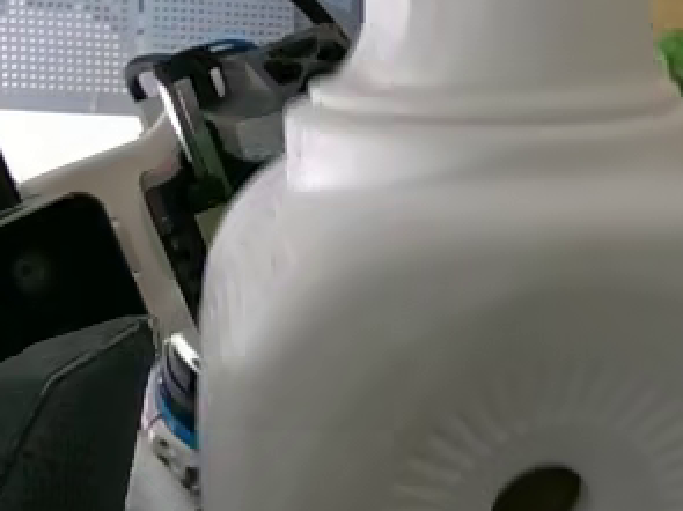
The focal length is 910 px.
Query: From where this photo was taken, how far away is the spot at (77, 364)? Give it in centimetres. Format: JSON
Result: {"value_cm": 8.2}
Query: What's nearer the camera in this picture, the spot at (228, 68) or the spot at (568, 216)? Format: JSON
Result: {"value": "spot at (568, 216)"}
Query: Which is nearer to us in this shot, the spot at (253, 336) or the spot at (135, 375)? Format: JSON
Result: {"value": "spot at (253, 336)"}
